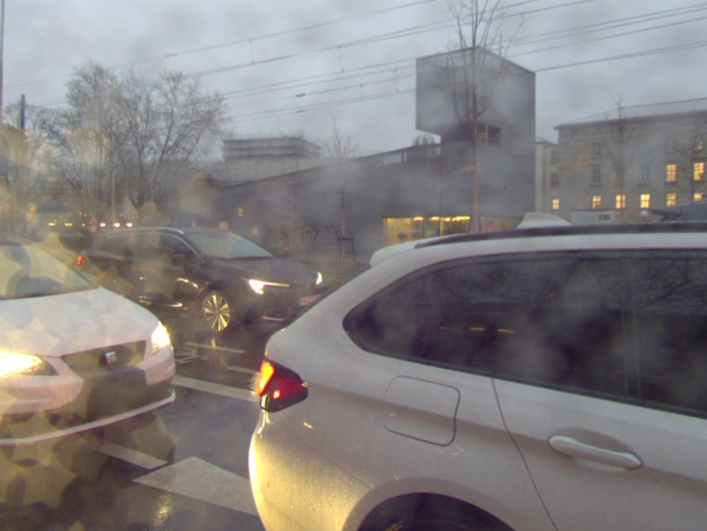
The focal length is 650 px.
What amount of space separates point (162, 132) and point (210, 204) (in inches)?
622

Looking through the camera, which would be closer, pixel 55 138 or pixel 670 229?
pixel 670 229

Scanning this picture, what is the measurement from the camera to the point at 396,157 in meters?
46.6

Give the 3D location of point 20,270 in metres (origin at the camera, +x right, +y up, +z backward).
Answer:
(-3.21, -0.05, -6.02)

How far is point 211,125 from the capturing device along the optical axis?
7609 centimetres

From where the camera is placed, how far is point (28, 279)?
19.5 feet

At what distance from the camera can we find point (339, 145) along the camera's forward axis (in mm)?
25919

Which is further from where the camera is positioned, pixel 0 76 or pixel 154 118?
pixel 154 118

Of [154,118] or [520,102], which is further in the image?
[154,118]

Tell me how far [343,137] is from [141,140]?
4888 cm

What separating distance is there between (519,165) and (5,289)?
45.5 metres

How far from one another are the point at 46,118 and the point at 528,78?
52.0 meters

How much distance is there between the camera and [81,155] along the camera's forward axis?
6278 cm

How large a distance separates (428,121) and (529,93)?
954 centimetres

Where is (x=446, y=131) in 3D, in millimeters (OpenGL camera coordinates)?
(6597, 9377, -47266)

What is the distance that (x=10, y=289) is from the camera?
19.2 ft

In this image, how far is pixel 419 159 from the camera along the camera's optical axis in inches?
1786

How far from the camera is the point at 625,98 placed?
20500 mm

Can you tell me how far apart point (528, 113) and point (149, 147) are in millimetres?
40101

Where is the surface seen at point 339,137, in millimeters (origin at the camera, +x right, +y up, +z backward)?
(-584, 4949, -25715)

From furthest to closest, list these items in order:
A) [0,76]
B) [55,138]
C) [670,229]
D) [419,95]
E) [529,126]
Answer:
[55,138] > [529,126] > [419,95] > [0,76] > [670,229]

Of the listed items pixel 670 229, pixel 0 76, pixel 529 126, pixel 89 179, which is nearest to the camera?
pixel 670 229

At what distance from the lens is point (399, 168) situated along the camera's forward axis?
4641cm
